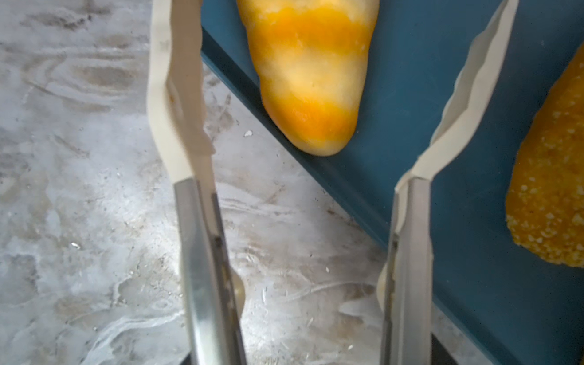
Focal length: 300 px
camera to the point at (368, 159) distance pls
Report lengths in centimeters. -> 14.5
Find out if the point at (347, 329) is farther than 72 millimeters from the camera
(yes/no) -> yes
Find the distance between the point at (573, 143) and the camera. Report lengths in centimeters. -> 11.0
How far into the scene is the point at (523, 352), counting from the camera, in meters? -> 0.150
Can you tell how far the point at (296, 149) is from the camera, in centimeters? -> 13.8
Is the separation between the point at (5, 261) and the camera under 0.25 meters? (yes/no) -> yes
